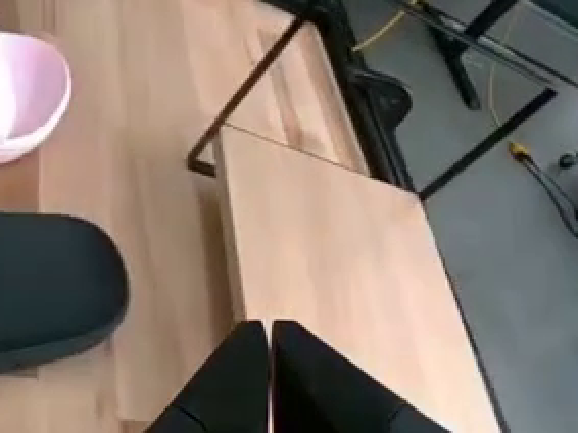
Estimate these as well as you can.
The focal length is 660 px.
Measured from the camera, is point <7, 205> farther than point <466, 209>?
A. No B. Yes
A
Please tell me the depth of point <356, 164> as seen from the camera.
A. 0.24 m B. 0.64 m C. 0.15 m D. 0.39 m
B
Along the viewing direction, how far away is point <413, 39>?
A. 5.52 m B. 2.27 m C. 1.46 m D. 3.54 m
D
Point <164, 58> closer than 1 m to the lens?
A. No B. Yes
B
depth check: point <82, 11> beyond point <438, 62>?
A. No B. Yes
A
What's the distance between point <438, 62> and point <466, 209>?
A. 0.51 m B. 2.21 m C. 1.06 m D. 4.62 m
C
